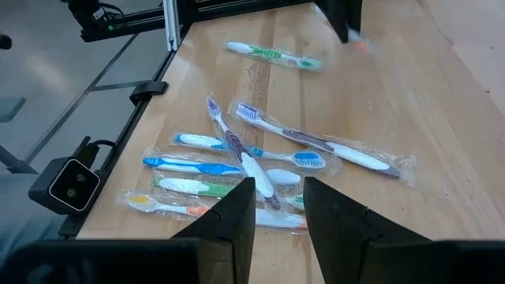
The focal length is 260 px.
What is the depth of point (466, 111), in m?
0.253
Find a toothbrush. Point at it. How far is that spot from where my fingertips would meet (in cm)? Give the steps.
Where the fingertips would meet: pixel (278, 186), depth ≈ 10.9 cm
Toothbrush: pixel (248, 113), depth ≈ 30.4 cm
Ahead = object depth − fingertip depth = 30.4 − 10.9 = 19.5 cm
Right of the fingertips ≈ -1.7 cm
Down from the fingertips ≈ -5.4 cm
Distance = √(ahead² + right² + down²) = √(19.5² + (-1.7)² + (-5.4)²) = 20.3 cm
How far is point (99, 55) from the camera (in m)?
2.558
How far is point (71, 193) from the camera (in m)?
0.253
